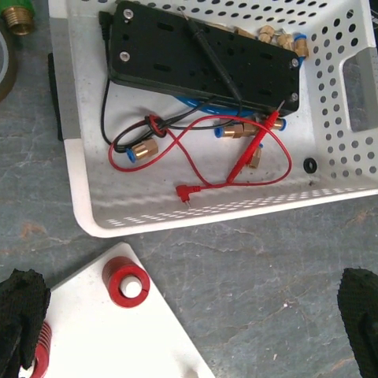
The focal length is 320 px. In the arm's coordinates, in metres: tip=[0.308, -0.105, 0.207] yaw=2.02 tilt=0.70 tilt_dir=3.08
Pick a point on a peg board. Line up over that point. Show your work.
Peg board: pixel (143, 346)
Where the gripper would land: (131, 274)
Offset right in the image ≈ 0.022 m
Offset up in the image ≈ -0.067 m
Image right, in the arm's axes = (cos(yaw), sin(yaw)) = (cos(2.02), sin(2.02)) = (-0.434, 0.901)
Image up, in the arm's axes = (-sin(yaw), cos(yaw)) = (-0.901, -0.434)
Move = offset right * image right + offset up * image up = 0.022 * (-0.434, 0.901) + (-0.067) * (-0.901, -0.434) = (0.051, 0.049) m
New position = tip + move = (0.308, -0.105) + (0.051, 0.049) = (0.359, -0.056) m
Length of the move = sqrt(0.051^2 + 0.049^2) = 0.071 m
Lined up already (within 0.02 m)? 0.071 >= 0.02, so no
